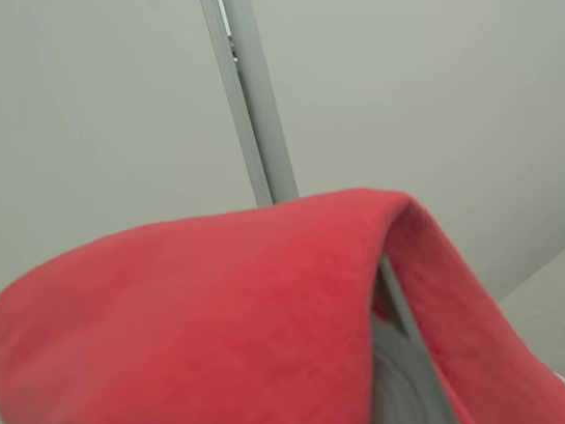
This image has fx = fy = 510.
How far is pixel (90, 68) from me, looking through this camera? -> 0.621 m
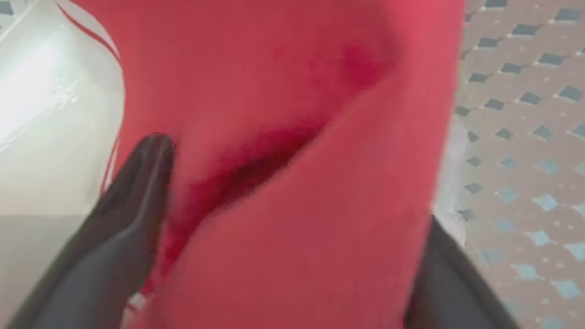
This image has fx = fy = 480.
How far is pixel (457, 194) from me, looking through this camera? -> 0.178 m
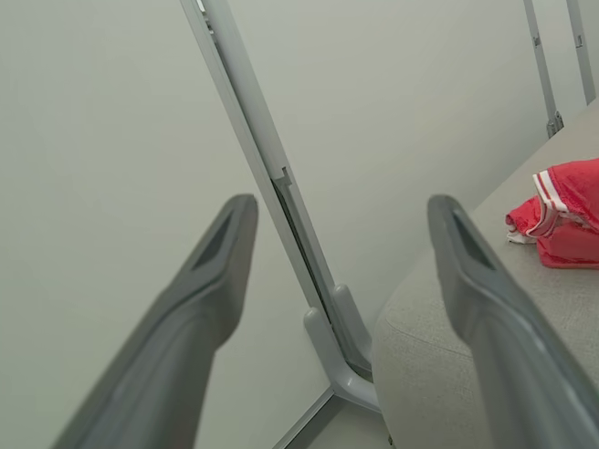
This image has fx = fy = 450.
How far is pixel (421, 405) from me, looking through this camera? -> 0.512 m
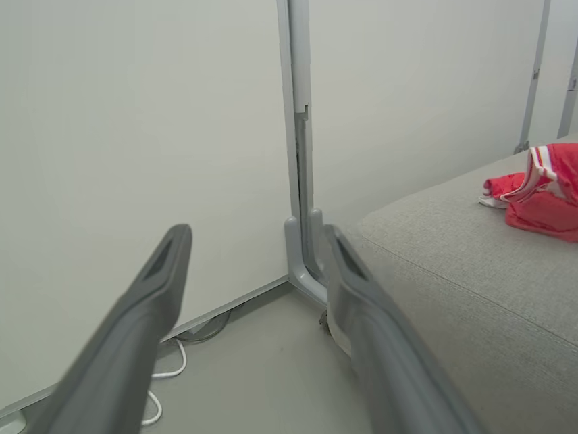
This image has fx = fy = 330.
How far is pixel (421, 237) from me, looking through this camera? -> 0.482 m
